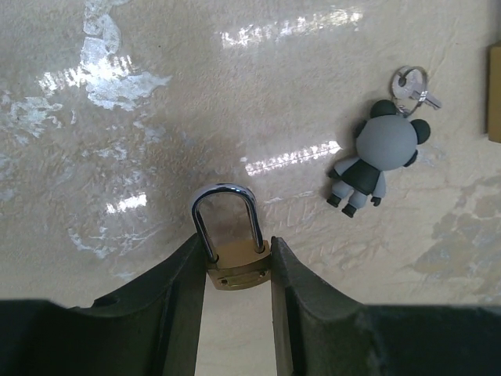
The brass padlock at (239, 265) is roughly 3 centimeters across.
